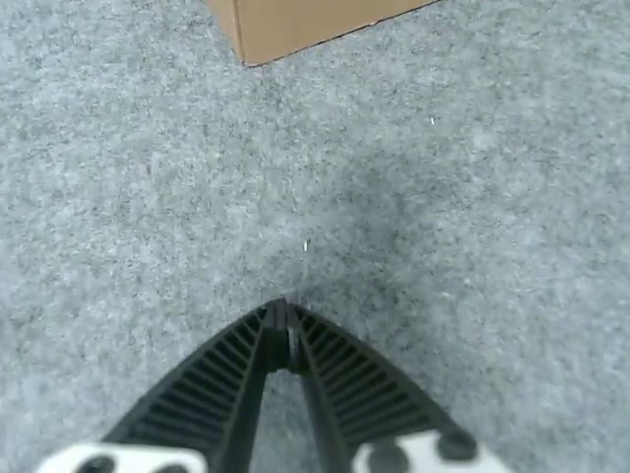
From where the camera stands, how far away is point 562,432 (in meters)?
0.154

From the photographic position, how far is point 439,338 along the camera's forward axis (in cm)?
16.4

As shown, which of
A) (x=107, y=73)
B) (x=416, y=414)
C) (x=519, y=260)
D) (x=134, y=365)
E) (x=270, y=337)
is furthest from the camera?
(x=107, y=73)

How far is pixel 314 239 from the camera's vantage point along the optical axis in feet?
0.574

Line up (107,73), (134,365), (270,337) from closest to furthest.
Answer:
1. (270,337)
2. (134,365)
3. (107,73)

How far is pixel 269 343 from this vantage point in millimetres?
117

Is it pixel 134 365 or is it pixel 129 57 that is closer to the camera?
pixel 134 365

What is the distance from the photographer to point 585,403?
0.519ft

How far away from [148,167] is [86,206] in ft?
0.092

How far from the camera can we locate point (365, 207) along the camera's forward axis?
7.13 inches

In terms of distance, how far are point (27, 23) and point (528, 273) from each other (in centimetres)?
24.9

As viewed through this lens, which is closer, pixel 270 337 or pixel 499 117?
pixel 270 337

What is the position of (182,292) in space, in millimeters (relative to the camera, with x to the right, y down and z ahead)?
(-49, 21, 165)

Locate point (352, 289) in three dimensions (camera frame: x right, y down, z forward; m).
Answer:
(0.015, 0.020, 0.169)

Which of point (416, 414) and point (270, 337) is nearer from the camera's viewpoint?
point (416, 414)

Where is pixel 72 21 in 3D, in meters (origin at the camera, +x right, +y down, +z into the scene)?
(-0.114, -0.101, 0.209)

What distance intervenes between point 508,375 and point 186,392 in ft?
0.391

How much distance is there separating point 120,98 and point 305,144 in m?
0.083

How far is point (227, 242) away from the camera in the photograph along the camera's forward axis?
172 millimetres

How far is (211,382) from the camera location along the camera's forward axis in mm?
95

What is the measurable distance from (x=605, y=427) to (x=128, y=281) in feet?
0.586

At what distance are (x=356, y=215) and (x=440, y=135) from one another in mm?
55

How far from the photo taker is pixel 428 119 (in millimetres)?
198
